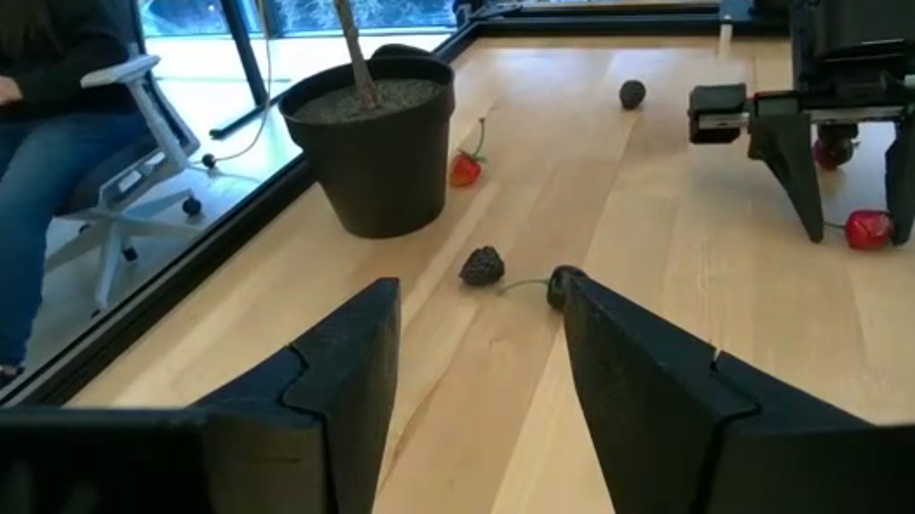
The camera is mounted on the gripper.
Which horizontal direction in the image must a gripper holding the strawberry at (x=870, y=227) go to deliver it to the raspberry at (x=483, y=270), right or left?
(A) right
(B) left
(B)
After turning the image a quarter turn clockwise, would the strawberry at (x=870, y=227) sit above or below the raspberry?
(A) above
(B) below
(B)
